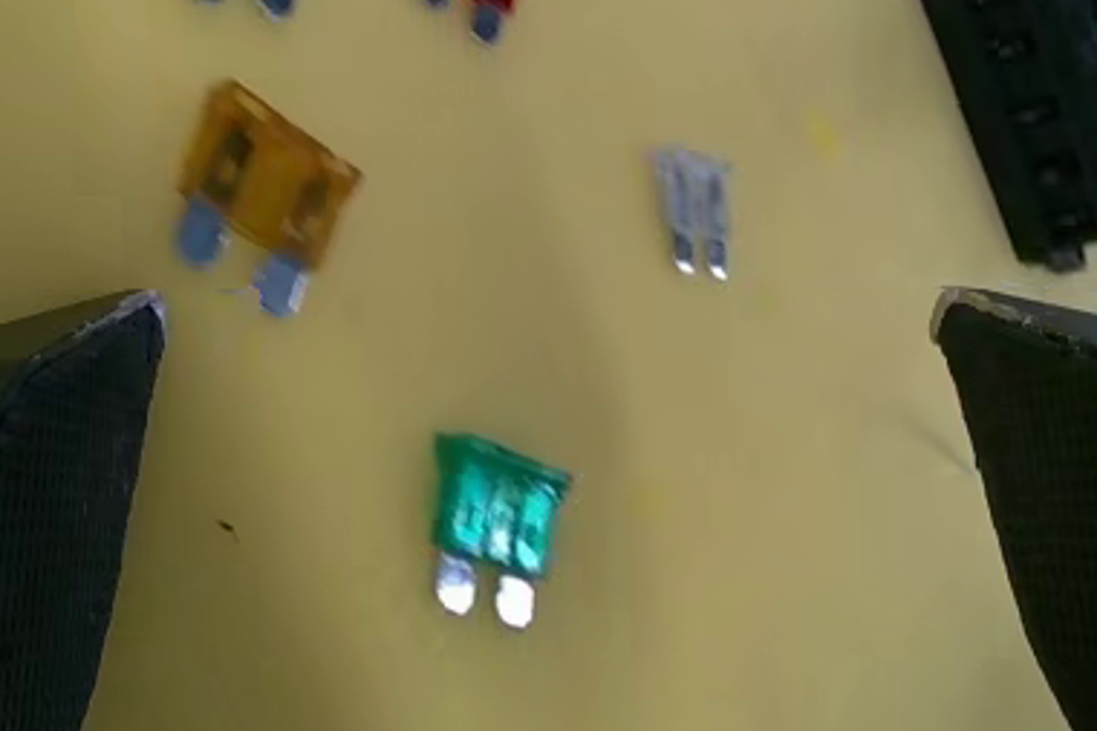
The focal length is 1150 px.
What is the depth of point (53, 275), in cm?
10.2
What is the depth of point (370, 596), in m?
0.117
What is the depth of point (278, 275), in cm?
11.8
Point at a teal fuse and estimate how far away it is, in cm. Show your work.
Pixel: (497, 501)
Opposite edges: (460, 612), (507, 448)
Size in the image = √((507 - 460)² + (612 - 448)²) = 171 px
Physical size ≈ 1.9 cm
Distance = focal length · physical size / size in the image = 1150 · 1.9 / 171 = 12.8 cm
